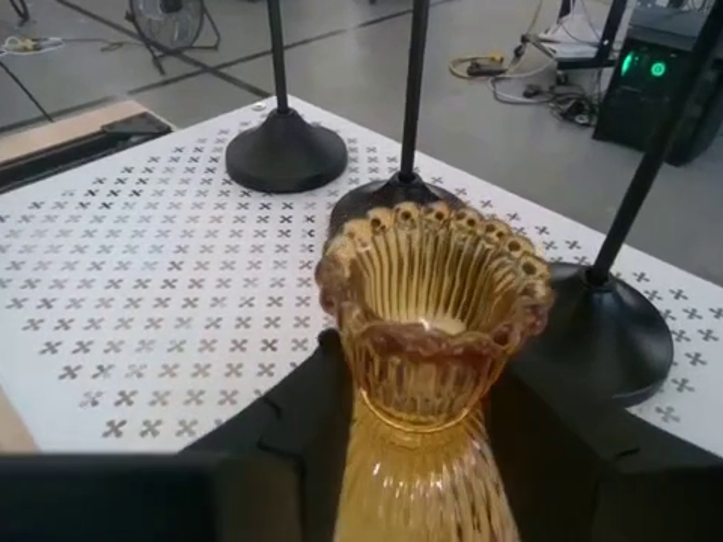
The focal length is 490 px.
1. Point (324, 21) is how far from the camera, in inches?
138.3 inches.
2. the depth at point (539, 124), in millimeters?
2364 millimeters.
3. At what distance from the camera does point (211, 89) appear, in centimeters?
262.6 centimeters.
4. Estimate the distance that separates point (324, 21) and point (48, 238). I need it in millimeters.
3735 millimeters.
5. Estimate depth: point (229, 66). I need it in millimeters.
2869 millimeters.
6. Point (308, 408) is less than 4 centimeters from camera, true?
Nope.
